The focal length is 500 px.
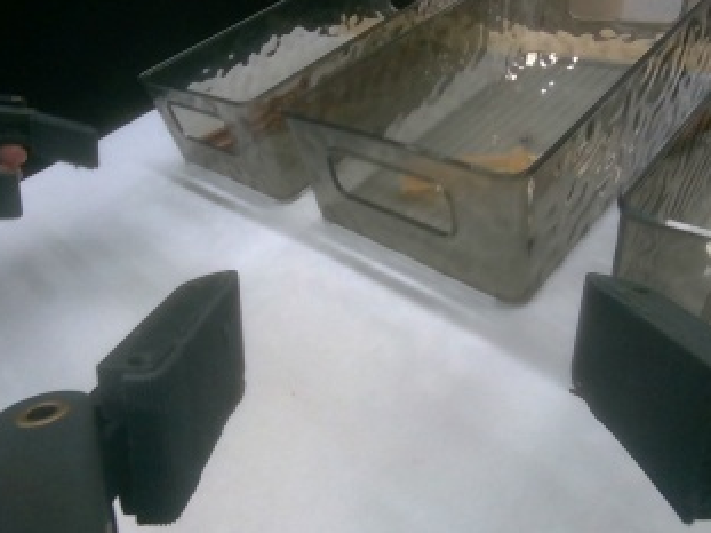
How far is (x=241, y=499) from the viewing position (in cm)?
20.2

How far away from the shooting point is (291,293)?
283 millimetres

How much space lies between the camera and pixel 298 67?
1.613 feet

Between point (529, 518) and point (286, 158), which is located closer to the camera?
point (529, 518)

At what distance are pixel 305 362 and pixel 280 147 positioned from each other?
150 millimetres

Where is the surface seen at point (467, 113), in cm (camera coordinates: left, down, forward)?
(-8.6, -11.7, 37.8)

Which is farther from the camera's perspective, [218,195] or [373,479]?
[218,195]

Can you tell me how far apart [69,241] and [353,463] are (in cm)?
30.0

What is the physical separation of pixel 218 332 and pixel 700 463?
2.90 inches

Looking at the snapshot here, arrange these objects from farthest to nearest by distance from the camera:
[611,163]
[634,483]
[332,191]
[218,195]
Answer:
[218,195] > [332,191] > [611,163] > [634,483]

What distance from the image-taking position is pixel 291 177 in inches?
13.49

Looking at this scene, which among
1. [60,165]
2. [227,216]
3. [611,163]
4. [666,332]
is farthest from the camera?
[60,165]

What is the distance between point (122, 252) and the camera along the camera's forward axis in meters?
0.354

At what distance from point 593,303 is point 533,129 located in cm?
28.5

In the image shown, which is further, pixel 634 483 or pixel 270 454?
pixel 270 454

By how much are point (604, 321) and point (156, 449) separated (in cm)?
7.5

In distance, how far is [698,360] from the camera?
6.7 cm

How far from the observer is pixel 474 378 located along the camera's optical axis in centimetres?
21.7

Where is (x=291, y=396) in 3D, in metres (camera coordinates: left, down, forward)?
(0.030, 0.061, 0.233)

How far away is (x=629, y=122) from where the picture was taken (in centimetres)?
24.3

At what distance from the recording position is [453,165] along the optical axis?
0.671ft

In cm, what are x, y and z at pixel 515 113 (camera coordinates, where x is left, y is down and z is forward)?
(-11.8, -11.3, 36.5)

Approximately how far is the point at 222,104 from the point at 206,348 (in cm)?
26.9
